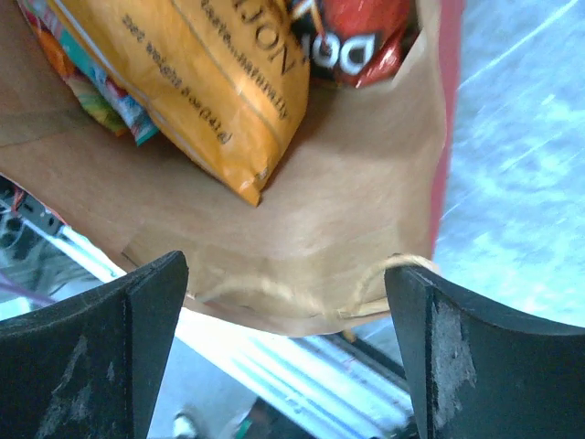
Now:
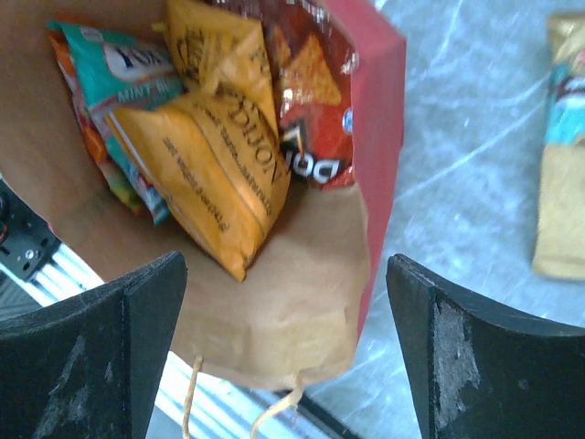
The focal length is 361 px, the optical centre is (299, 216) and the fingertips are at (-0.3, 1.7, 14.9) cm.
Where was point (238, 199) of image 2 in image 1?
[239, 99]
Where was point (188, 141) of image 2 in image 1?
[157, 18]
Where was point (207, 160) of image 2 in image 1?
[189, 47]
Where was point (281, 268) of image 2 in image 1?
[307, 184]
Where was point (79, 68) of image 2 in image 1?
out of view
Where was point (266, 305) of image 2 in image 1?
[288, 230]
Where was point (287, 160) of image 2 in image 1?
[304, 48]
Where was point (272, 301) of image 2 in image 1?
[297, 224]
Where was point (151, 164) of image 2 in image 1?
[113, 57]
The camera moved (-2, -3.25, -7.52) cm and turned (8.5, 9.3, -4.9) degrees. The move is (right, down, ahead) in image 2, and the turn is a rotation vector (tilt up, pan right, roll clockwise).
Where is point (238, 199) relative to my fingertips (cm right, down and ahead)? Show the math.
In image 1: (239, 99)
Lens distortion: small
Without the rotation = (239, 99) rotated by (-8.5, -9.3, 4.9) degrees = (188, 145)
Shift in y = 145 - 199 = -54 px
Pixels from centre = 145 - 216 = -71 px
Depth = (focal length × move down - pixels from centre × move ahead) / shift = (361 × (-3.25) - (-71) × (-7.52)) / (-54) = (-1173.25 - 533.92) / (-54) = -1707.17 / (-54) = 31.6 cm
Right of the camera = (x - centre x) × depth / focal length = (238 - 299) × 31.6 / 361 = -5.3 cm
Down from the camera = (y - centre y) × depth / focal length = (199 - 216) × 31.6 / 361 = -1.5 cm
Offset = (right, down, depth) - fingertips = (-5.3, -1.5, 31.6) - (-0.3, 1.7, 14.9) = (-5.0, -3.2, 16.7) cm
Between the fingers? no
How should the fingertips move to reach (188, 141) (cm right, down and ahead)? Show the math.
In image 1: (157, 18)
Lens distortion: small
Without the rotation = (157, 18) rotated by (-8.5, -9.3, 4.9) degrees = (113, 58)
Shift in y = 58 - 141 = -83 px
Pixels from centre = 58 - 216 = -158 px
Depth = (focal length × move down - pixels from centre × move ahead) / shift = (361 × (-3.25) - (-158) × (-7.52)) / (-83) = (-1173.25 - 1188.16) / (-83) = -2361.41 / (-83) = 28.5 cm
Right of the camera = (x - centre x) × depth / focal length = (188 - 299) × 28.5 / 361 = -8.8 cm
Down from the camera = (y - centre y) × depth / focal length = (141 - 216) × 28.5 / 361 = -5.9 cm
Offset = (right, down, depth) - fingertips = (-8.8, -5.9, 28.5) - (-0.3, 1.7, 14.9) = (-8.5, -7.6, 13.6) cm
Between the fingers? no
